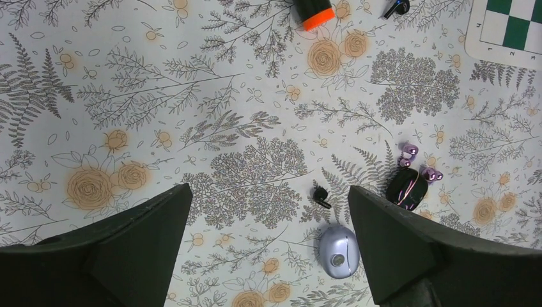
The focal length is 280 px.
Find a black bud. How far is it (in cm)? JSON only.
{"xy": [321, 196], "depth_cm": 32.0}
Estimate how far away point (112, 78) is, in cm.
26.1
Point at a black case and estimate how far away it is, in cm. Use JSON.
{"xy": [406, 188], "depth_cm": 33.0}
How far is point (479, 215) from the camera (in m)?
0.395
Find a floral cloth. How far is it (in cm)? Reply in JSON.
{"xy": [191, 95], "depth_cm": 28.0}
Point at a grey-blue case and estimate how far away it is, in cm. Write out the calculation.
Position in the image: (338, 251)
Edges: (332, 224), (345, 278)
Apparent size = √((345 - 332)² + (278 - 224)²) = 56 px
True size ≈ 6.4 cm
Depth = focal length · true size / apparent size = 280 · 6.4 / 56 = 32.0 cm
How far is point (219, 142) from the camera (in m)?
0.294
